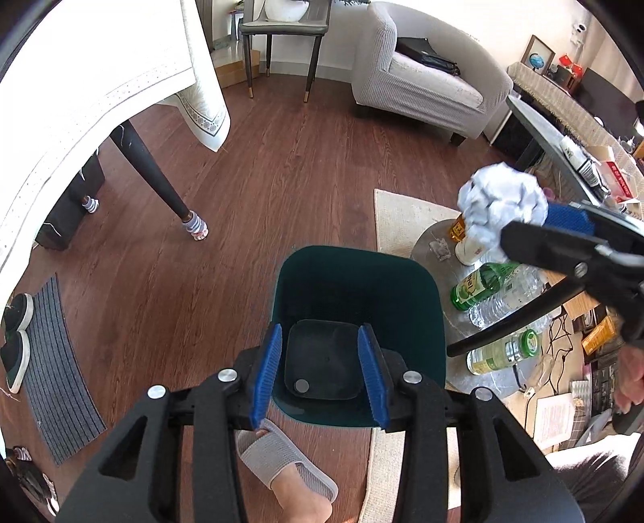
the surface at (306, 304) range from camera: 0.487 metres
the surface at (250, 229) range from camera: 0.660 metres
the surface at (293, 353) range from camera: 0.517 metres
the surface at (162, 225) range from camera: 0.626 metres
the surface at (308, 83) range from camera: 0.983 metres
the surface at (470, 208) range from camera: 0.096 metres
